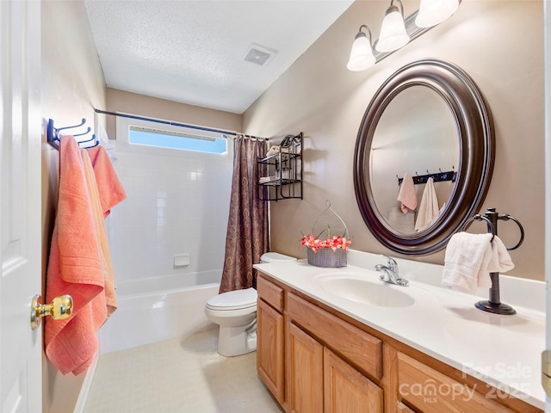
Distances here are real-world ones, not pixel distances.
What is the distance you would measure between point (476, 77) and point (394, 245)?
2.82 ft

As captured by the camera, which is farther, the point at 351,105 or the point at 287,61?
the point at 287,61

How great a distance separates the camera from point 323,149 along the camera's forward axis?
1.92m

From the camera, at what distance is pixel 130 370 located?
1.79 metres

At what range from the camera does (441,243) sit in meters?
1.11

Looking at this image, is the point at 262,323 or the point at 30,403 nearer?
the point at 30,403

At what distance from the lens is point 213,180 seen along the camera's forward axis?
3334 millimetres

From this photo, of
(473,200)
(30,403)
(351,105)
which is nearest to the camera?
(30,403)

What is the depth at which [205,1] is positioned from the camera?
1637 millimetres

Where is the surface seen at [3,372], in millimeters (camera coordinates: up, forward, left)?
(-292, 416, 477)

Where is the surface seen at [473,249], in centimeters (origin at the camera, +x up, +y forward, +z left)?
(-15, 81, -68)

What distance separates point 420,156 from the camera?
1245 mm

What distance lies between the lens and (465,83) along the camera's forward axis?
41.1 inches

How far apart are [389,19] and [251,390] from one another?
7.62 feet

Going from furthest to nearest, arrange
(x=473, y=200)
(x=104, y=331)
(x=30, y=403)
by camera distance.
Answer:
(x=104, y=331) → (x=473, y=200) → (x=30, y=403)

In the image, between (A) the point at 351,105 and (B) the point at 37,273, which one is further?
(A) the point at 351,105

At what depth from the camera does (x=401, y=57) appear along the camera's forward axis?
52.4 inches

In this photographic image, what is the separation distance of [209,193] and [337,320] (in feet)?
8.88

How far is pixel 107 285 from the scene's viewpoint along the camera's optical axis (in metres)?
1.16

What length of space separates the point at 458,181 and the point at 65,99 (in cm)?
195

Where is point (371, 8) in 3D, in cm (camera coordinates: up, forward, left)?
(127, 151, -61)

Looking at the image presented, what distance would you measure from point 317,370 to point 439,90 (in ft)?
4.69

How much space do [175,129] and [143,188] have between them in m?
0.86
